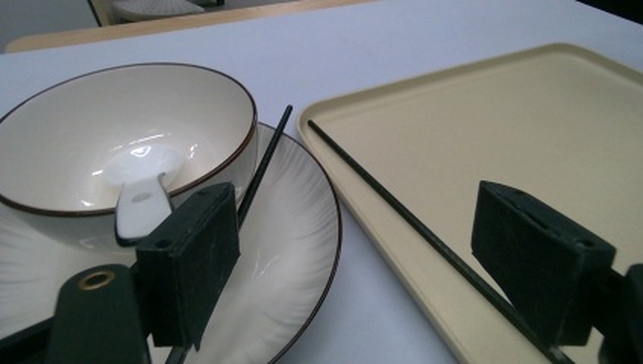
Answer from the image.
From the lens, the point at (170, 38) is about 36.9 cm away.
From the lens, the point at (501, 345) is about 16.2 cm away.
From the lens, the plate chopstick at (266, 163) is about 19.3 cm away.
From the lens, the point at (507, 349) is about 16.0 cm away.
From the lens, the point at (70, 20) is about 110.1 cm away.
From the lens, the point at (614, 243) is about 20.8 cm away.
The point at (288, 267) sits 17.8 cm from the camera.
